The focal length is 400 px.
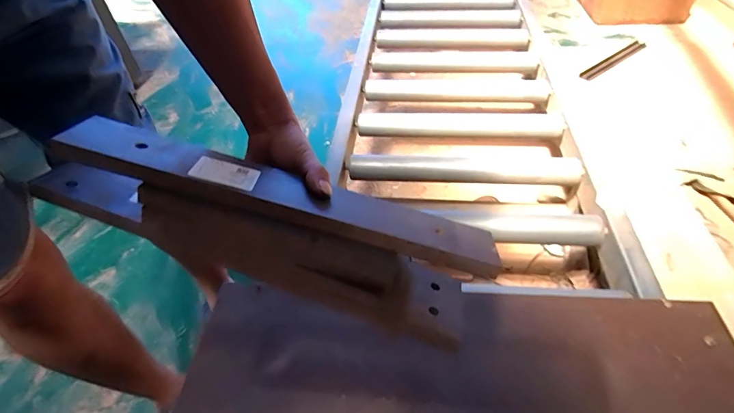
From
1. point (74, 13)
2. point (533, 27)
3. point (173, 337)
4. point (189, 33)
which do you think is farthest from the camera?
point (533, 27)

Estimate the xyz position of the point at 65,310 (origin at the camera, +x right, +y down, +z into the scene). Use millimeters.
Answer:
(-388, 134, 520)

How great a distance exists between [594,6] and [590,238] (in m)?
1.59

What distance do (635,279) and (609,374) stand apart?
18.5 centimetres

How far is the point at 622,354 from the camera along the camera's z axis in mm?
563

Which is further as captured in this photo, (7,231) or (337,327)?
(337,327)

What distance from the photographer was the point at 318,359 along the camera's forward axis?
22.96 inches

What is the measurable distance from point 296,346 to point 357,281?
26.0 cm

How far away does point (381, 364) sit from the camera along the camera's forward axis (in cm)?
57.3

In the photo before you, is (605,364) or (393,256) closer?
(393,256)

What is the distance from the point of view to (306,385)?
0.55 m

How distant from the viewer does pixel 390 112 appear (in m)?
1.37

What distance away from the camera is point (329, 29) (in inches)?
77.60

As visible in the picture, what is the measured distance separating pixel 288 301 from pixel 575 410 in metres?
0.43

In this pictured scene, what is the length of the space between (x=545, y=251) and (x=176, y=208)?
0.90 metres

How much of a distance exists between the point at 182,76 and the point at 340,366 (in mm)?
1552

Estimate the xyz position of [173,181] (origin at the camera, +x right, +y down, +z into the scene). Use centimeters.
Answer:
(-17.8, -2.3, 37.3)

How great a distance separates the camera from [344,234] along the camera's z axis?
38.7 cm

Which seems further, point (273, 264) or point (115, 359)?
point (115, 359)

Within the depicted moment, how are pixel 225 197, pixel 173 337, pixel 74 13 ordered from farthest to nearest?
pixel 173 337
pixel 74 13
pixel 225 197

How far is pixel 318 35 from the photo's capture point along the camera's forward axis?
1914 mm

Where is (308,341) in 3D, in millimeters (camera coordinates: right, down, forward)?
(-87, 202, 603)

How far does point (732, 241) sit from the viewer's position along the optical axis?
98.2cm
